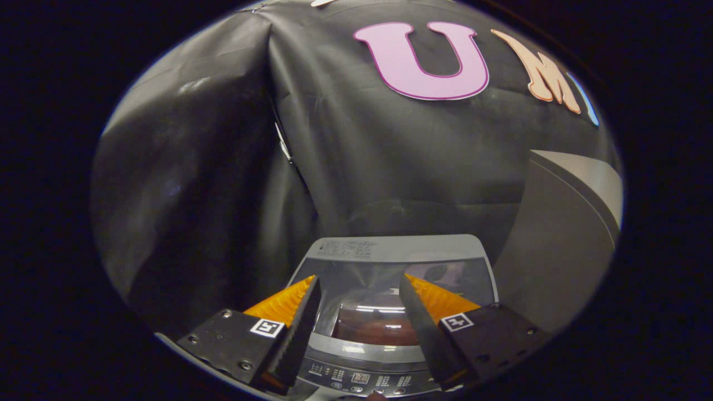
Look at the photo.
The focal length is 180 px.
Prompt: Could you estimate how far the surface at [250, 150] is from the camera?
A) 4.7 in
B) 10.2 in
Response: B) 10.2 in

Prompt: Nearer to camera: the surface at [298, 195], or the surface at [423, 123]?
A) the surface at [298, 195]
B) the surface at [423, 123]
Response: B) the surface at [423, 123]

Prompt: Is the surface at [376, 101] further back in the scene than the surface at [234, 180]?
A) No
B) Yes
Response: A) No

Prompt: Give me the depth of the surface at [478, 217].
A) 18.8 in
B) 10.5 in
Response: B) 10.5 in

